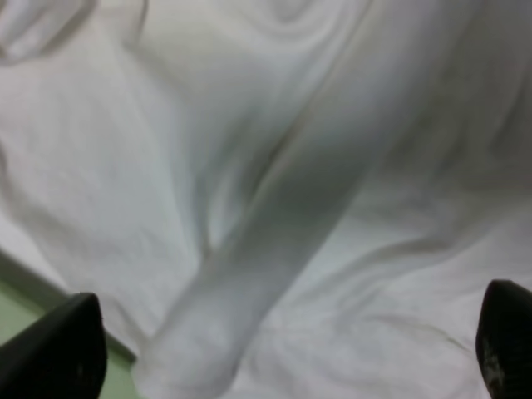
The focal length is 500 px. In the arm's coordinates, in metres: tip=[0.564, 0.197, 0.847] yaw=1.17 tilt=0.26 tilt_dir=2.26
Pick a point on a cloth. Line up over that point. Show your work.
Cloth: pixel (281, 184)
Going straight down, the gripper lands at: (249, 233)
Error right in the image ≈ 0.014 m
Error up in the image ≈ 0.020 m
Image right, in the arm's axes = (cos(yaw), sin(yaw)) = (cos(1.17), sin(1.17)) = (0.390, 0.921)
Image up, in the arm's axes = (-sin(yaw), cos(yaw)) = (-0.921, 0.390)
Move = error right · image right + error up · image up = 0.014 · (0.390, 0.921) + 0.020 · (-0.921, 0.390) = (-0.013, 0.021) m
Target = tip + move = (0.564, 0.197) + (-0.013, 0.021) = (0.551, 0.218) m
Length of the move = √((-0.013)² + 0.021²) = 0.025 m
Lined up before moving (within 0.02 m)? 0.025 ≥ 0.02, so no
